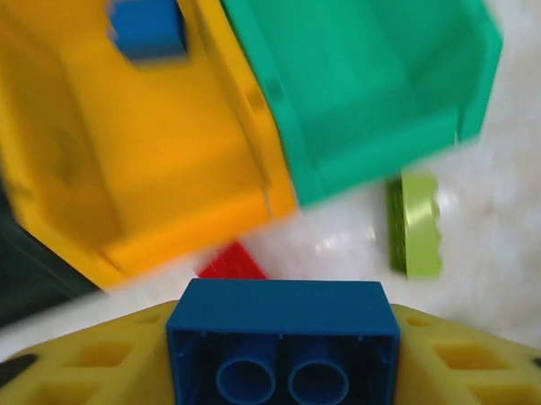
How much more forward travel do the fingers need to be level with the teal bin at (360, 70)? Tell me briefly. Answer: About 192 millimeters.
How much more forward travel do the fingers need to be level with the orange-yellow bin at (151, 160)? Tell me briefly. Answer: About 152 millimeters.
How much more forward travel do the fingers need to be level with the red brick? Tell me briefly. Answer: About 104 millimeters.
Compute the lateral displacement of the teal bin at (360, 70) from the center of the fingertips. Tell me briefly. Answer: Maybe 54 millimeters to the right.
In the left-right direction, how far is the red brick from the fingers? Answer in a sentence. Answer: It comes to 30 millimeters to the left.
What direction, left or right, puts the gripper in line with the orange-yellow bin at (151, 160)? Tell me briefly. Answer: Should be left.
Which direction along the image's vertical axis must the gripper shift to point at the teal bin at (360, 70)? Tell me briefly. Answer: Should be up.
